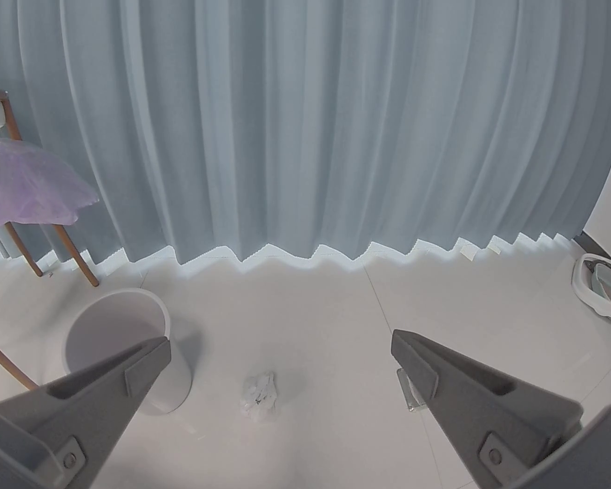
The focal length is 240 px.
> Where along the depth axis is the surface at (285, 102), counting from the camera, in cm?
around 53.8 cm
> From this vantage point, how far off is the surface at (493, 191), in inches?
around 27.7 in
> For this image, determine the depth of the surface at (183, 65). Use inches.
around 17.6 in
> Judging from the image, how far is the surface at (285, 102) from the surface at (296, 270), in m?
around 0.489 m
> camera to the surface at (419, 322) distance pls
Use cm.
around 62.2 cm
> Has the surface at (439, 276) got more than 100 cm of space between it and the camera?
no
